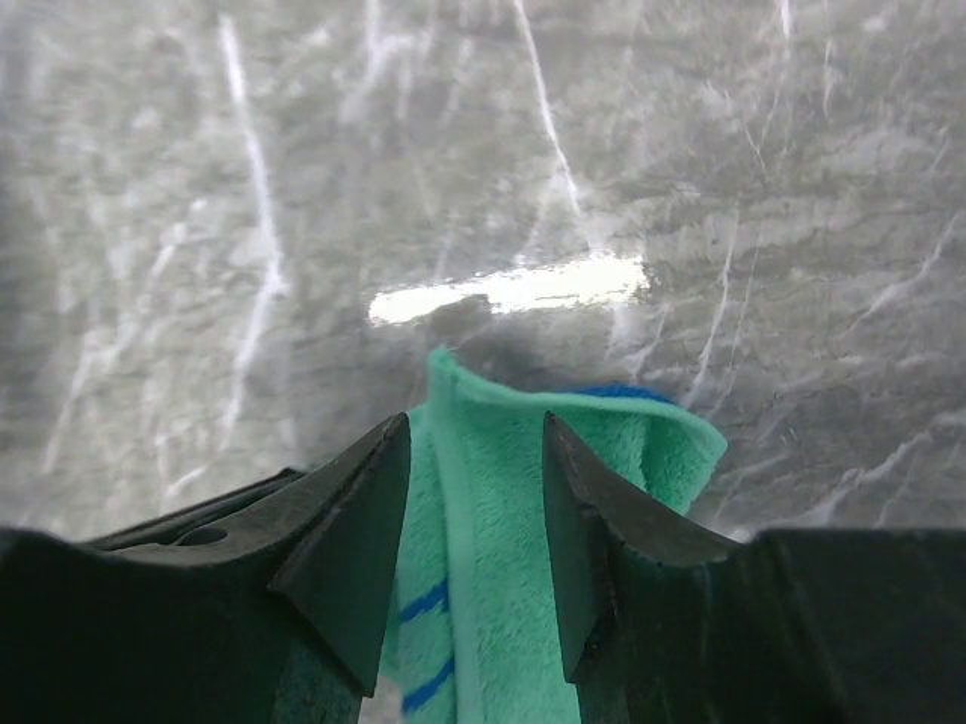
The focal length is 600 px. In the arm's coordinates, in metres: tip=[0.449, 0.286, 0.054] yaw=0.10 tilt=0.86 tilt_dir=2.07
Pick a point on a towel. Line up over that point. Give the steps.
Towel: at (471, 652)
Spot straight below the gripper: (519, 412)
Offset right in the image ≈ -0.010 m
Offset up in the image ≈ -0.072 m
Image right, in the arm's axes = (cos(yaw), sin(yaw)) = (cos(0.10), sin(0.10)) = (0.995, 0.100)
Image up, in the arm's axes = (-sin(yaw), cos(yaw)) = (-0.100, 0.995)
Move = offset right × image right + offset up × image up = -0.010 × (0.995, 0.100) + (-0.072) × (-0.100, 0.995) = (-0.003, -0.073) m
Target = tip + move = (0.449, 0.286) + (-0.003, -0.073) = (0.446, 0.213) m
Length of the move = √((-0.003)² + (-0.073)²) = 0.073 m
Lined up already (within 0.02 m)? 0.073 ≥ 0.02, so no
